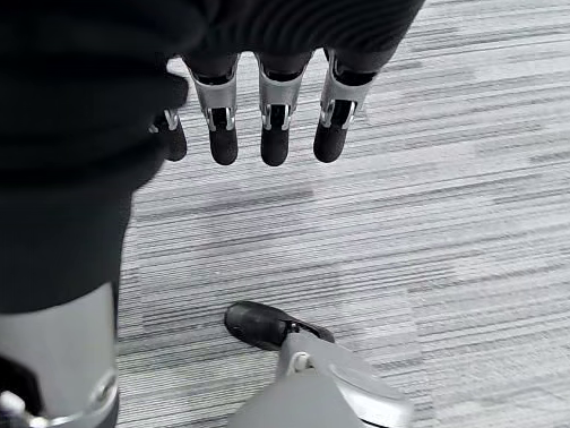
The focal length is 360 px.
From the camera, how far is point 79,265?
5.8cm

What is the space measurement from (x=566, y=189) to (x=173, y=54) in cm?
80.4

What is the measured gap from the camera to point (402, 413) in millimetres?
317

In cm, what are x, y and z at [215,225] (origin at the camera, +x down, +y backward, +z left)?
(2.1, -61.0, 12.3)

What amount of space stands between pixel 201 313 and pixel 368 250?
0.986ft

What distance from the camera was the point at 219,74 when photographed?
0.114 meters

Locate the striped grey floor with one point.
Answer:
(491,238)

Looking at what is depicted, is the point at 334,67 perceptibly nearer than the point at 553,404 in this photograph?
Yes

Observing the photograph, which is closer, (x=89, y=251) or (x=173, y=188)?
(x=89, y=251)

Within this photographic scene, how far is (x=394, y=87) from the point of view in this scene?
2.323 ft

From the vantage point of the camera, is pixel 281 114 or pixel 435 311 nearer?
pixel 281 114

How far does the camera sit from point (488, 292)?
24.60 inches

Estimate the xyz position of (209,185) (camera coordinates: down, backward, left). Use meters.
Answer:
(-0.052, -0.628, 0.136)

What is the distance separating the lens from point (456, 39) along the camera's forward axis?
74.6cm

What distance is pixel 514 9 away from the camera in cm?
77.7

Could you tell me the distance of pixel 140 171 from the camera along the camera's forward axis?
64 mm

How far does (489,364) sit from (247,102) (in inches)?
23.73

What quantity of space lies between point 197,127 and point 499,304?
1.967ft
